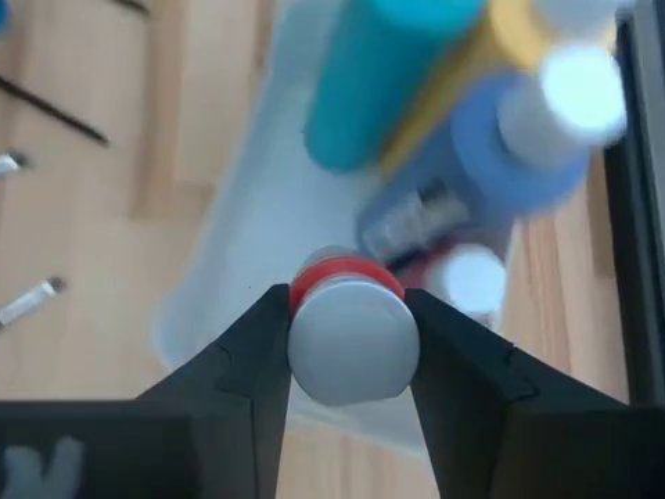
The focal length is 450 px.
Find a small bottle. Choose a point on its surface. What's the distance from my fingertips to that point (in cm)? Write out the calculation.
Where the fingertips would meet: at (357, 328), depth ≈ 10.9 cm
Small bottle: at (498, 167), depth ≈ 14.2 cm
Forward = object depth - fingertip depth = 14.2 - 10.9 = 3.3 cm
Right of the fingertips ≈ 4.8 cm
Down from the fingertips ≈ -4.5 cm
Total distance = √(forward² + right² + down²) = √(3.3² + 4.8² + (-4.5)²) = 7.4 cm
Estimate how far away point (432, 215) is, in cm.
17.9
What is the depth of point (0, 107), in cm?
26.2
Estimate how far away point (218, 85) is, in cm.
28.5
